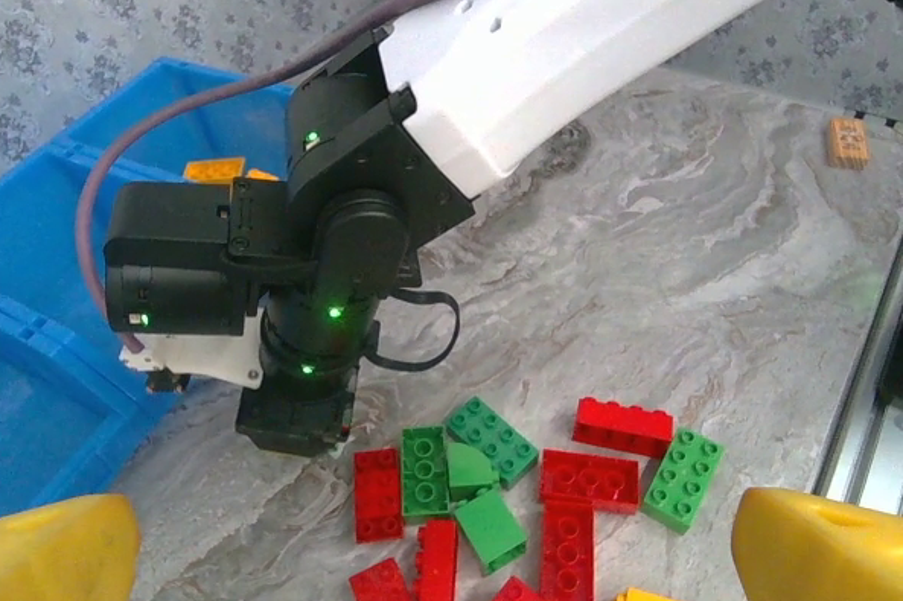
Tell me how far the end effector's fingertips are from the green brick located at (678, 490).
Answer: 35.0 cm
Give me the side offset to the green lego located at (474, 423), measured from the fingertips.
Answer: 3.2 cm to the right
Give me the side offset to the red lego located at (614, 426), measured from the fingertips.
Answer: 12.6 cm to the right
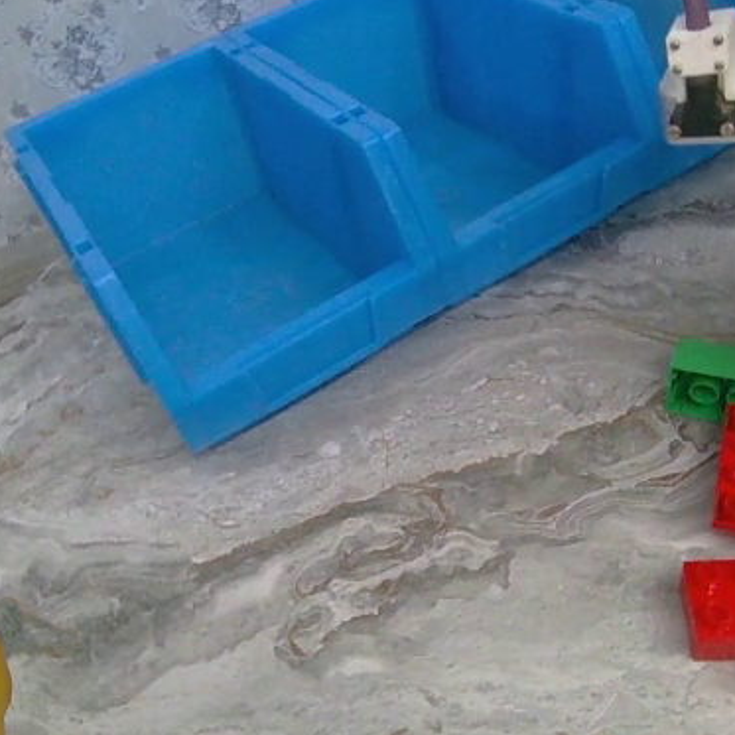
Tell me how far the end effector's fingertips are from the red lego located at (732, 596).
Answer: 23.4 cm
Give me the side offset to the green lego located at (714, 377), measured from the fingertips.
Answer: 14.4 cm to the right
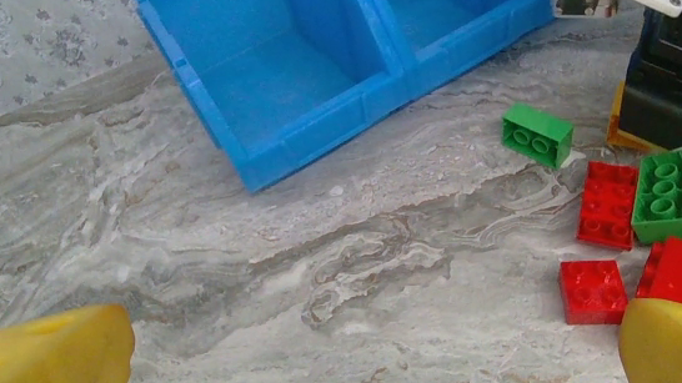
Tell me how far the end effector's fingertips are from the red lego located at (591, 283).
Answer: 23.4 cm
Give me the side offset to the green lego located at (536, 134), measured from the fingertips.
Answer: 12.2 cm to the right
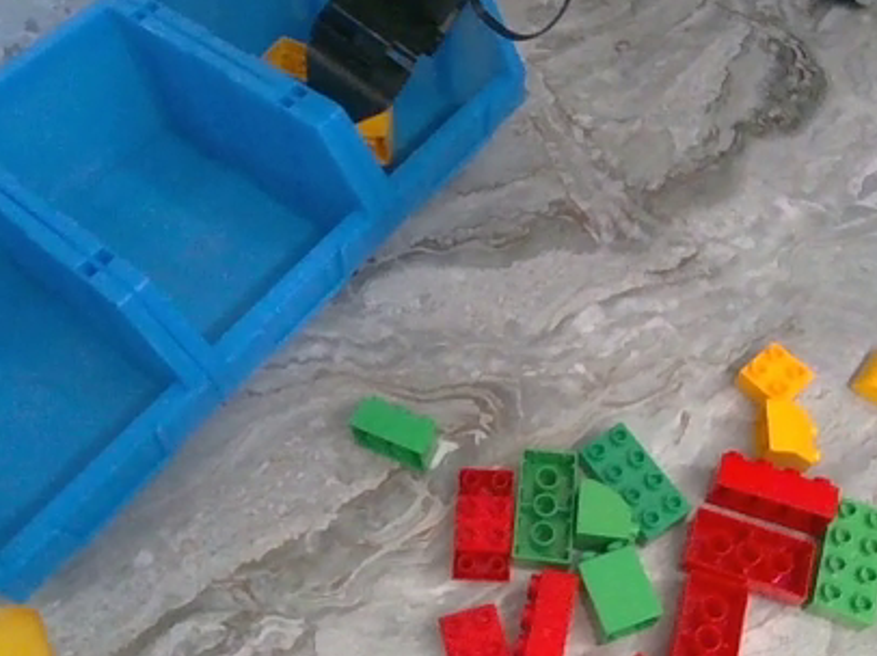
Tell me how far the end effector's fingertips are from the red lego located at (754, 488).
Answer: 40.3 cm
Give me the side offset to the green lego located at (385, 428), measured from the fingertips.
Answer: 4.5 cm to the left
